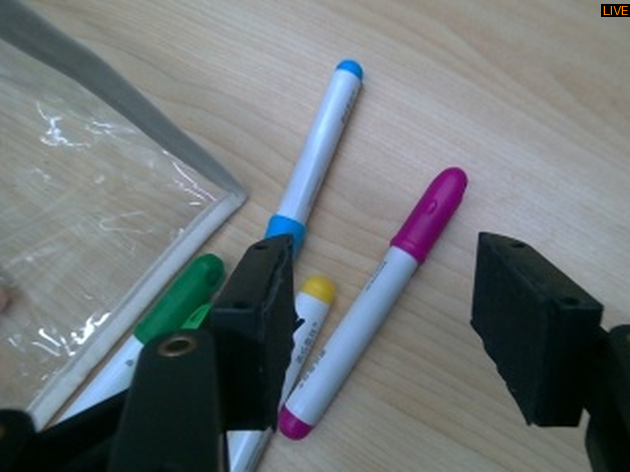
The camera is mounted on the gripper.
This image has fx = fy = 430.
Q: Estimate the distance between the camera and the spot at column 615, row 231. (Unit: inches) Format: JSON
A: {"estimate_in": 7.3}
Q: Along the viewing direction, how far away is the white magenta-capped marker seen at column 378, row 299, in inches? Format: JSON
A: {"estimate_in": 7.2}
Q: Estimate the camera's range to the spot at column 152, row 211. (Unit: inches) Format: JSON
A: {"estimate_in": 8.7}
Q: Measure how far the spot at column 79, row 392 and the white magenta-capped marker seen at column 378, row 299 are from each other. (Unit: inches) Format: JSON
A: {"estimate_in": 5.5}
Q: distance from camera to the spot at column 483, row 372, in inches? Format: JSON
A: {"estimate_in": 7.0}
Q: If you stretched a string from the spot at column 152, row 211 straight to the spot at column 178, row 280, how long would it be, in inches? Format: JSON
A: {"estimate_in": 1.8}
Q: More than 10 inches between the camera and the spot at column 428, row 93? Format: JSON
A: {"estimate": false}
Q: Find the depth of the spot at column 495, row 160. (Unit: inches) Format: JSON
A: {"estimate_in": 8.0}
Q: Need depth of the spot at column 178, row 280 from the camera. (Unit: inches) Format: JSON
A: {"estimate_in": 7.7}
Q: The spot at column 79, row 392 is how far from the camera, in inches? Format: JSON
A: {"estimate_in": 7.8}
